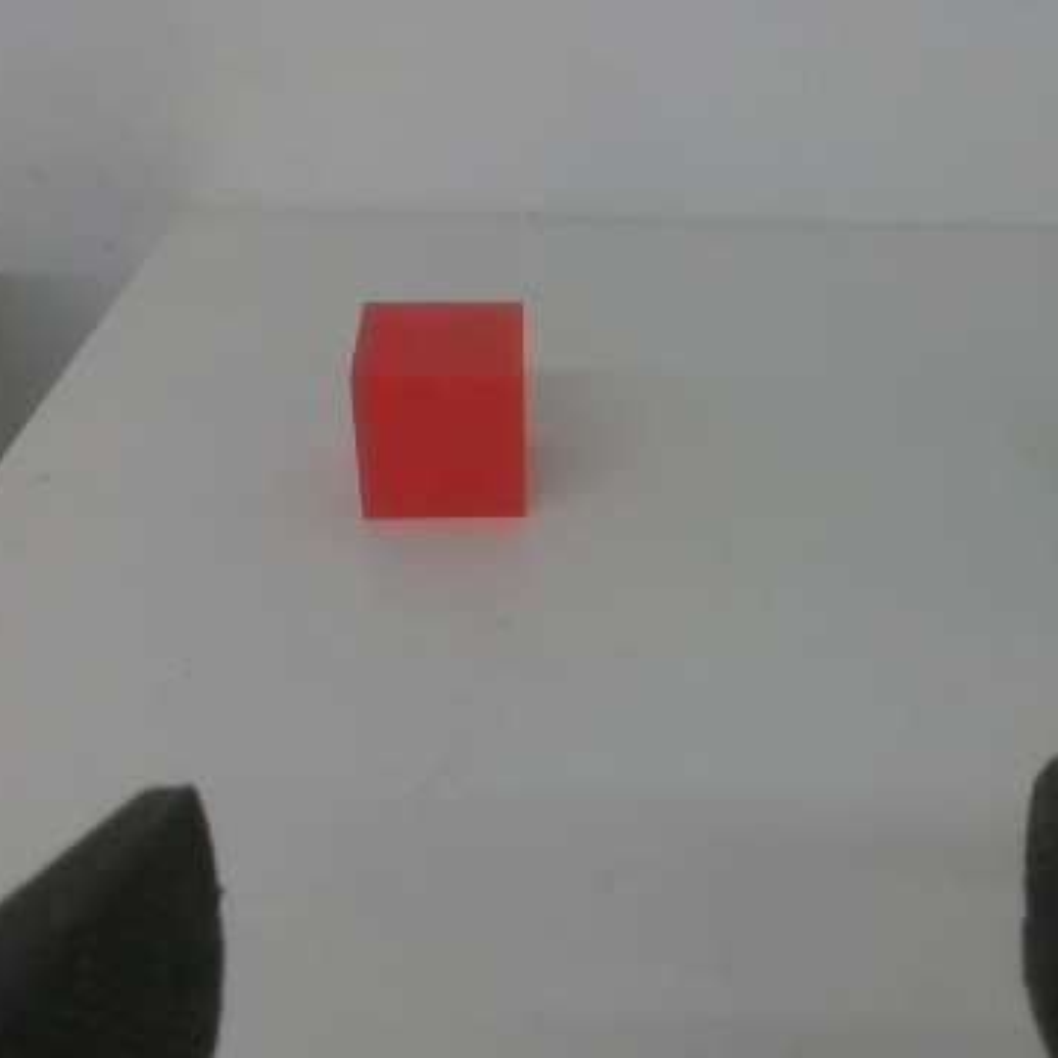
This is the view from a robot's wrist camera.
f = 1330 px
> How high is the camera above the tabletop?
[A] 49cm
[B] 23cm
B
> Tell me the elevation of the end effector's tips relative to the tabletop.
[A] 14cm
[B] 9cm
A
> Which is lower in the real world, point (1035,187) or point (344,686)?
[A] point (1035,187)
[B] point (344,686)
B
